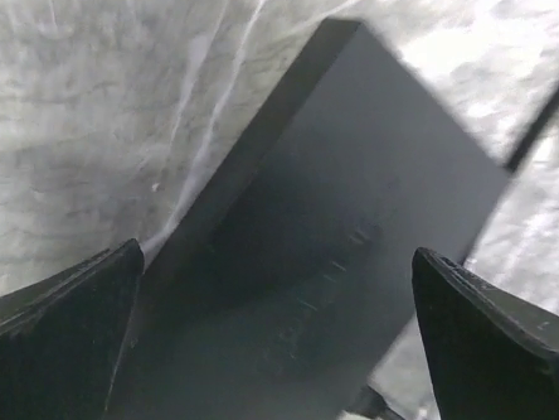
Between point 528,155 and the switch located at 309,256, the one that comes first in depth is the switch located at 309,256.
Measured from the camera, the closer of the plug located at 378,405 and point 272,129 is point 272,129.
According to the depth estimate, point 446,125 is 0.17 metres from the camera.
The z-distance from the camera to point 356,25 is 0.15 metres.
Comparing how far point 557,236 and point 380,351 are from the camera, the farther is point 557,236.
